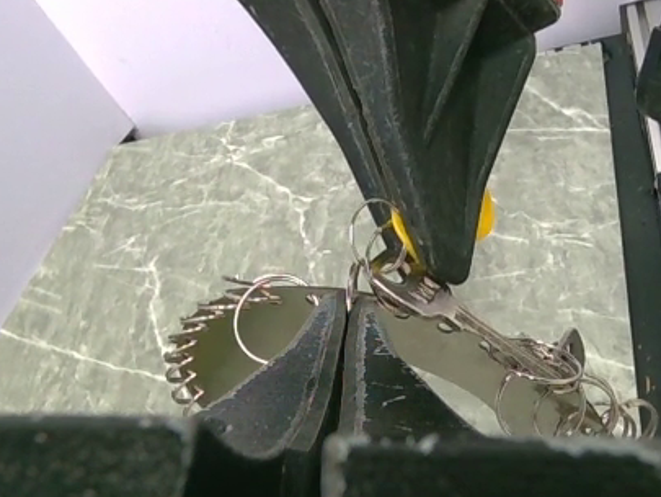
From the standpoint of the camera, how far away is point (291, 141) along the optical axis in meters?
0.801

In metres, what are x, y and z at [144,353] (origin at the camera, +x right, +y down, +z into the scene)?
(-0.187, 0.106, 0.663)

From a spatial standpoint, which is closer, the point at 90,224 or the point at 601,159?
the point at 601,159

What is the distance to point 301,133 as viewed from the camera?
2.646 ft

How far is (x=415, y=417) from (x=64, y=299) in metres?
0.773

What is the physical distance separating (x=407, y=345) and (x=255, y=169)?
65.5 centimetres

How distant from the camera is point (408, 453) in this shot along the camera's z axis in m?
0.033

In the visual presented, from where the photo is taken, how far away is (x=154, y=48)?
2.911ft

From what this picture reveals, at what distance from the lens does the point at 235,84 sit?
90.6 cm

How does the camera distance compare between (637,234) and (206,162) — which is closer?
(637,234)

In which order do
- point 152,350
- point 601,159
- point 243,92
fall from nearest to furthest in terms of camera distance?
point 601,159 < point 152,350 < point 243,92

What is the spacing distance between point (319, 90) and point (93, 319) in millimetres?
636

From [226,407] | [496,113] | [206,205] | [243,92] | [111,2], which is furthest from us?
[243,92]

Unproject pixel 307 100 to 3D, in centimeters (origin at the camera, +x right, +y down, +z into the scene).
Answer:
(-3.1, -20.8, 90.0)

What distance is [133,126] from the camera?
1016 millimetres

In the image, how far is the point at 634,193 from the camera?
53.9cm

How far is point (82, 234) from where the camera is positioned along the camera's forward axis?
33.76 inches

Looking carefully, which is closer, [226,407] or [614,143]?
[226,407]

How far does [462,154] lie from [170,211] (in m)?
0.680

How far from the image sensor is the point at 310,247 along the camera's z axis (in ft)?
2.172

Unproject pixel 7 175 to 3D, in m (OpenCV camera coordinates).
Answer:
(-0.402, -0.091, 0.823)

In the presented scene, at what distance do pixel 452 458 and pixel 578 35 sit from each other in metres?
0.811

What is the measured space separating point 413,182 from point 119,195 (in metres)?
0.793
